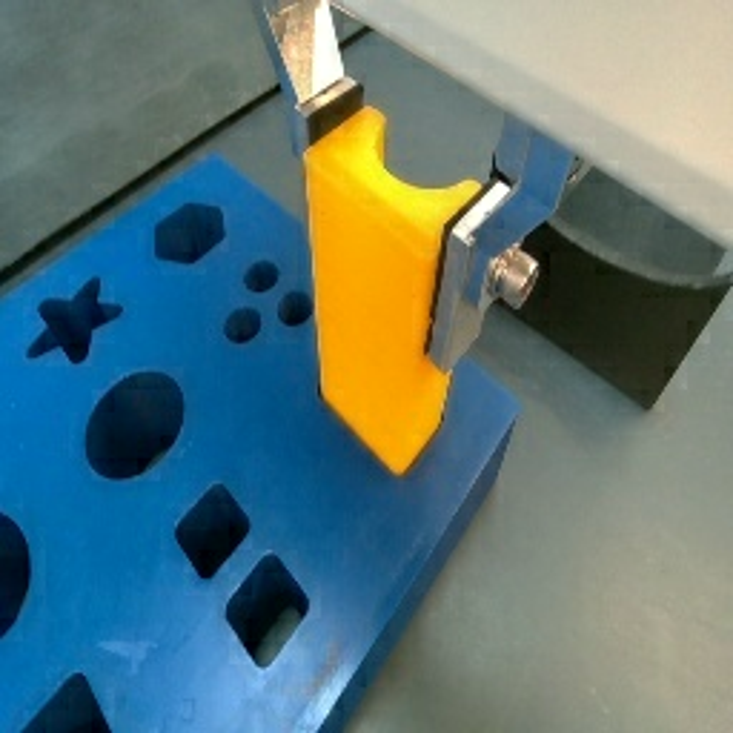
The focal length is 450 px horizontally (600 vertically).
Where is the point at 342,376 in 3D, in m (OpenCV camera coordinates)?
(-0.006, 0.002, 0.172)

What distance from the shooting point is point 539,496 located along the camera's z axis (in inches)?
9.11

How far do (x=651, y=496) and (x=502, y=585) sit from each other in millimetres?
90

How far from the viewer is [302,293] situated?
0.235 m

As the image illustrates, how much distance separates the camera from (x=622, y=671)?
0.192 m

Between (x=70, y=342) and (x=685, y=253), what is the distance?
0.377 m

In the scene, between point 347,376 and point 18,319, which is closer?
point 347,376

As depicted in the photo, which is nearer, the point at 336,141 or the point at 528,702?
the point at 336,141

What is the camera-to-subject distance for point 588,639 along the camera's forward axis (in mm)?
199

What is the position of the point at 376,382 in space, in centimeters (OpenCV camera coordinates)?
(0.7, 0.3, 15.7)

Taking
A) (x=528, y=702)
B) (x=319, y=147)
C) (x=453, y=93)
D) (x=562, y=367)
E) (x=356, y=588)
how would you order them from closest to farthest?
1. (x=319, y=147)
2. (x=356, y=588)
3. (x=528, y=702)
4. (x=562, y=367)
5. (x=453, y=93)

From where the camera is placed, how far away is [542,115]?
0.071m

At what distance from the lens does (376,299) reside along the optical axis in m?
0.136

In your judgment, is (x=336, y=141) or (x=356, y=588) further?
(x=356, y=588)

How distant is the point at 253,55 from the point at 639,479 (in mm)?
404

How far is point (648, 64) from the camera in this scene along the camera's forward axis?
61mm

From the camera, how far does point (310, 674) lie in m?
0.150

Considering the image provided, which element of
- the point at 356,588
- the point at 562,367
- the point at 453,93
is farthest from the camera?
the point at 453,93

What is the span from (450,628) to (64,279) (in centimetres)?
24.3

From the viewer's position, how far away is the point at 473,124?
39.8 centimetres

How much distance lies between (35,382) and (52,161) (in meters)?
0.187

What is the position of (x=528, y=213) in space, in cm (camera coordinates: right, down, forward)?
(3.8, -2.6, 9.8)

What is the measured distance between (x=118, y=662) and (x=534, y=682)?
165 mm
